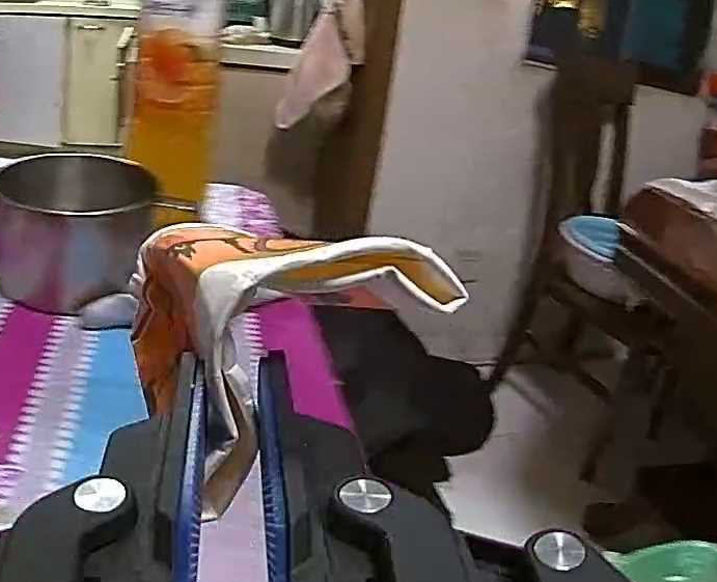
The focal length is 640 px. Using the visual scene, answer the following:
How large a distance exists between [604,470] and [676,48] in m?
1.310

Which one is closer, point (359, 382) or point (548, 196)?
point (359, 382)

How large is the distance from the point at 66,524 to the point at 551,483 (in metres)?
1.575

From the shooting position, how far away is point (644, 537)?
1.287 metres

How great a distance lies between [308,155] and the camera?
1.740 metres

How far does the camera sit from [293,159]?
173.7 centimetres

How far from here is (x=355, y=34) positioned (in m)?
1.445

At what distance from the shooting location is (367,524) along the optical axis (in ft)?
0.254

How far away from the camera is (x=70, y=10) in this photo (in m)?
2.561

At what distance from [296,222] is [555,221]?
73.5 centimetres

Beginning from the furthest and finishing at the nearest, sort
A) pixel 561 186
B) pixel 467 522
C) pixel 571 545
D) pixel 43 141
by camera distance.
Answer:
pixel 43 141, pixel 561 186, pixel 467 522, pixel 571 545

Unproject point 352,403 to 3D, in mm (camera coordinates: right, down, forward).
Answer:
(-9, 242, 1371)

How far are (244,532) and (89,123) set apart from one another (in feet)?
9.708

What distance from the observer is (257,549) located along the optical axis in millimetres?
309

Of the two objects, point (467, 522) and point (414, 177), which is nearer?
point (467, 522)

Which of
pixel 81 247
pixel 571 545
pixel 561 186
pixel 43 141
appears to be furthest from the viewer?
pixel 43 141

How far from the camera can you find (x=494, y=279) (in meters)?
1.815

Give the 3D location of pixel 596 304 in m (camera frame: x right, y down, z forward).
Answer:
(0.571, 0.044, 1.457)

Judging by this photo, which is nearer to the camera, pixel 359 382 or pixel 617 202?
pixel 359 382

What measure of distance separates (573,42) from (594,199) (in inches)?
17.38

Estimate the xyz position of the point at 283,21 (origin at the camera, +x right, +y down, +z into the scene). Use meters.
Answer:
(-0.201, -0.786, 1.742)

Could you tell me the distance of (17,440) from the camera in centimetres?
32.6

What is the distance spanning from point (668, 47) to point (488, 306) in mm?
1028
